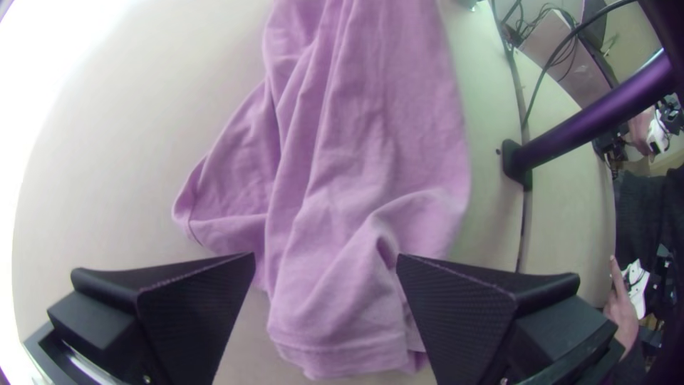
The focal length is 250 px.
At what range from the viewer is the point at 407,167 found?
0.519ft

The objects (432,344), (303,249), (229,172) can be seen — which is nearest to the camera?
(432,344)

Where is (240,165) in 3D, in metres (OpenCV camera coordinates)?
(-0.070, -0.026, 0.194)

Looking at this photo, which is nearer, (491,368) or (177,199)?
(491,368)

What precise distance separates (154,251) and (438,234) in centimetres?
22.4

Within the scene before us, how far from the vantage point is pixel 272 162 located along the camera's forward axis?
19.3 centimetres

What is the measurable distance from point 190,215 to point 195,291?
0.136 metres

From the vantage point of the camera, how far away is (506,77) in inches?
9.67

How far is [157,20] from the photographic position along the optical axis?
0.237m

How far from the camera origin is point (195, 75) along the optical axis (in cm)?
21.3

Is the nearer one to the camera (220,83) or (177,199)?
(177,199)

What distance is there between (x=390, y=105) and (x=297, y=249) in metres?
0.122

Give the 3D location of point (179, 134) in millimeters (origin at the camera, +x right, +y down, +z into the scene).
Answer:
(-137, -59, 198)

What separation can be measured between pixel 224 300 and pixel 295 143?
0.122 meters

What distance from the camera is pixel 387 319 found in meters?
0.117

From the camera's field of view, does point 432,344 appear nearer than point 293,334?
Yes

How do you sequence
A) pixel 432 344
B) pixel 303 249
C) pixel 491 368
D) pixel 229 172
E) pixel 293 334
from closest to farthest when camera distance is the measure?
pixel 491 368, pixel 432 344, pixel 293 334, pixel 303 249, pixel 229 172

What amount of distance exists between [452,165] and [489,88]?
6.90 inches

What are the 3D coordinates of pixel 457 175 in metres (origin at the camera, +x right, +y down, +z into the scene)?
(0.097, -0.016, 0.162)

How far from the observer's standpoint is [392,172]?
155 millimetres

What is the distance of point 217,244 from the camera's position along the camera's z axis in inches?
6.41

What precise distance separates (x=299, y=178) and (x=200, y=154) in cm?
9.8

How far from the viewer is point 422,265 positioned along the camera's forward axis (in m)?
0.083
